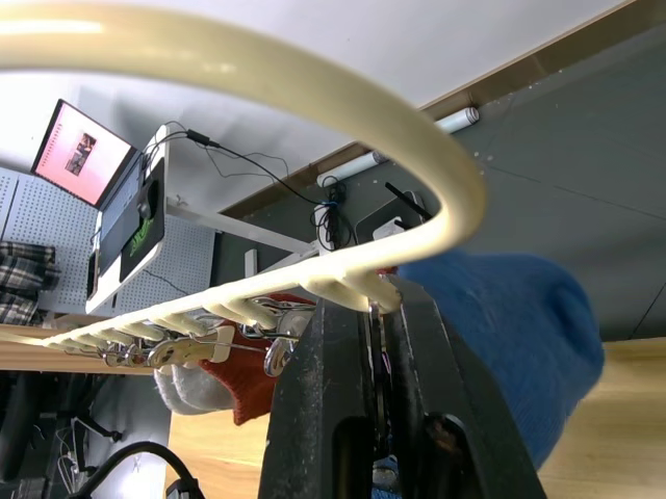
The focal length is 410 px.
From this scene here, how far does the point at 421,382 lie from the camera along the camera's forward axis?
6.2 cm

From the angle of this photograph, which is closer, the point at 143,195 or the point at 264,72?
the point at 264,72

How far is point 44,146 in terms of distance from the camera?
120.8 cm

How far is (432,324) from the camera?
0.07 meters

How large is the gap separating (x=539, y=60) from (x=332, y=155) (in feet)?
2.33

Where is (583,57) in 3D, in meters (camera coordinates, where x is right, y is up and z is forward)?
(0.613, 0.467, 0.974)

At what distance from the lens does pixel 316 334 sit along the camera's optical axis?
2.74 inches

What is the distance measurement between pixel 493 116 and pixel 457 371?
1.20m

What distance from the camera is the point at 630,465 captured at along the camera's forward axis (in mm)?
238

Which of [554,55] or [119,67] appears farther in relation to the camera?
[554,55]

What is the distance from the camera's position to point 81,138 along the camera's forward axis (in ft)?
3.88

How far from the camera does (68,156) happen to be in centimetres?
123.2

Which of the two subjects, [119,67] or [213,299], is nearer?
[119,67]

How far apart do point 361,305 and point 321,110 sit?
0.04 metres

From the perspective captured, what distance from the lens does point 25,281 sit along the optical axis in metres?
1.41

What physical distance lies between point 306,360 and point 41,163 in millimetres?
1536

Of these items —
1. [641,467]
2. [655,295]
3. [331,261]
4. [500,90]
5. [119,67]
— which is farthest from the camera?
[500,90]

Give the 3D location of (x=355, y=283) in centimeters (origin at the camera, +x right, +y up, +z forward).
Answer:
(0.4, -0.6, 7.0)

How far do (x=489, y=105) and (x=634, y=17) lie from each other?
1.166 ft

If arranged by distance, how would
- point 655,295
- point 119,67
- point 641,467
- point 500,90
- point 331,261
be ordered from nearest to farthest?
1. point 119,67
2. point 331,261
3. point 641,467
4. point 655,295
5. point 500,90

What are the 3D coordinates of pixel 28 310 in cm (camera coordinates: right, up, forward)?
(-108.6, -22.3, 141.2)

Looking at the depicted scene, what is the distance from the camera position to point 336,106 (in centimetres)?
5.2

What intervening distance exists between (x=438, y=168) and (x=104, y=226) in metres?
1.49
